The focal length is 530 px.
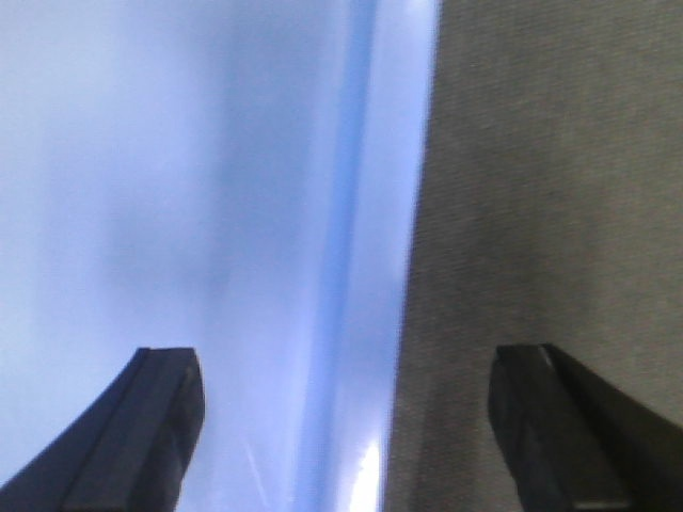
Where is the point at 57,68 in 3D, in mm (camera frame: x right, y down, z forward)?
(-95, -57, 177)

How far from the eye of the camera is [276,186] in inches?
7.17

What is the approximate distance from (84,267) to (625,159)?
0.189m

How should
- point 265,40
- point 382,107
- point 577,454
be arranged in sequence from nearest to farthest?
point 577,454 → point 382,107 → point 265,40

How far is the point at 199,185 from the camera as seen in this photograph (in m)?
0.181

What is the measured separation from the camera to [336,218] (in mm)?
184

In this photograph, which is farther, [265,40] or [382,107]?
[265,40]

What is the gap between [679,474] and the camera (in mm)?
66

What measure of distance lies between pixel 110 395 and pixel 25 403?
0.373 feet

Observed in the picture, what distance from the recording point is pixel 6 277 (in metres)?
0.173

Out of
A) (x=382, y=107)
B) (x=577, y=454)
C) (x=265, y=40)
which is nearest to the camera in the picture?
(x=577, y=454)

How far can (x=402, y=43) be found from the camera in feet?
0.434

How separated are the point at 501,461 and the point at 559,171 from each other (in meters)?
0.105

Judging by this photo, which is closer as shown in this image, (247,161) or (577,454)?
(577,454)

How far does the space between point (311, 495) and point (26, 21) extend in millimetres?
187

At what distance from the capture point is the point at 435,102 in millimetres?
180

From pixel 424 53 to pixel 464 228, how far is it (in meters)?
0.070

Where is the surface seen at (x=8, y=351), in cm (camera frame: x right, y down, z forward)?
(-11.0, 3.8, 17.6)

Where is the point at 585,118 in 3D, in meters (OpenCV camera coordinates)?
(0.082, -0.040, 0.179)

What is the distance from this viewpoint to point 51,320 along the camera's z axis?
0.595 feet

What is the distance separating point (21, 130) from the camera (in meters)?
0.178

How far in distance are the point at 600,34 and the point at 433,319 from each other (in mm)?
111

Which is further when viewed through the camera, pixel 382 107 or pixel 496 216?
pixel 496 216
